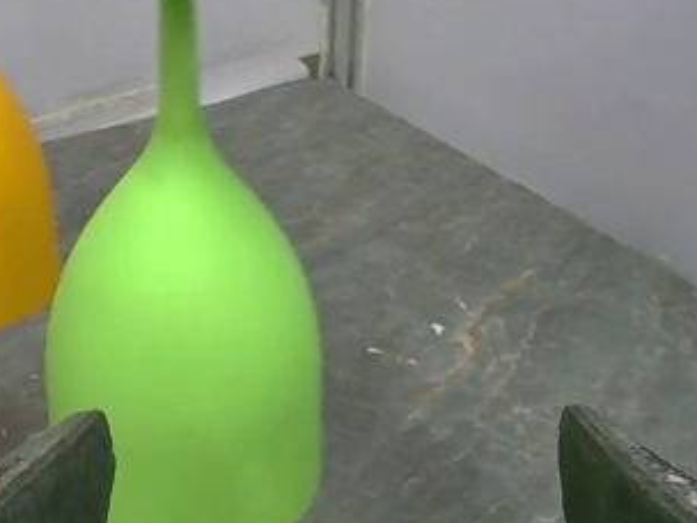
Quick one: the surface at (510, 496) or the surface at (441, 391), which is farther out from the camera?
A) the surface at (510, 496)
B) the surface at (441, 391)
B
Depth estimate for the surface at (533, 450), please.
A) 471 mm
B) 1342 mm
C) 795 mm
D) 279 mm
A
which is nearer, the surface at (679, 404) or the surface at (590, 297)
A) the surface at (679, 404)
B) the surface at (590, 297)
A
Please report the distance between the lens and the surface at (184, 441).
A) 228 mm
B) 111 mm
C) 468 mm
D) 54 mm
A
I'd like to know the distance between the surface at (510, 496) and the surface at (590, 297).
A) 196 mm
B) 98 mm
A
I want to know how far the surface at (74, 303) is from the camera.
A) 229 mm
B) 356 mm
A
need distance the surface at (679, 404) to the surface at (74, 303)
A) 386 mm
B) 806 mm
A
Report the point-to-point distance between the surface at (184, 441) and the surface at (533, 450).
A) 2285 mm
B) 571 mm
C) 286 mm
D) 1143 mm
C
